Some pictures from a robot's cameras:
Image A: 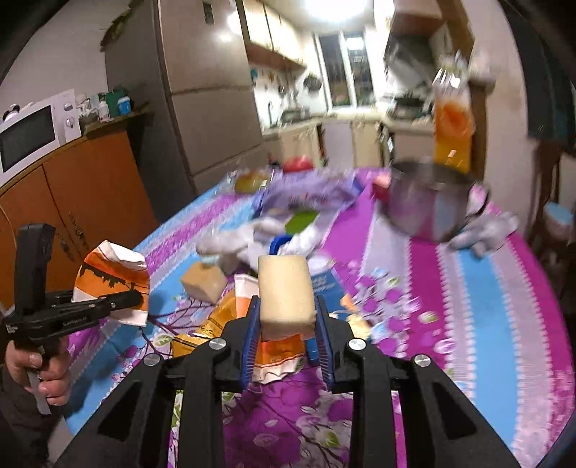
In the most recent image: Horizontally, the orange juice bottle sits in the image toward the right.
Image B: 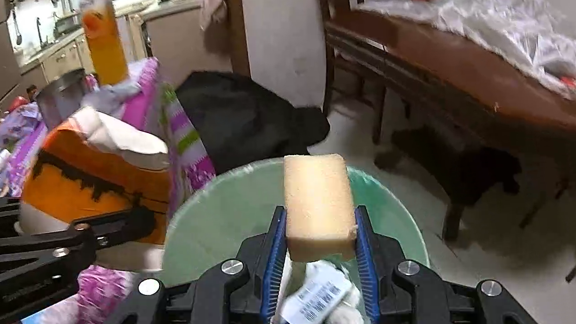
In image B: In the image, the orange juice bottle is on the left.
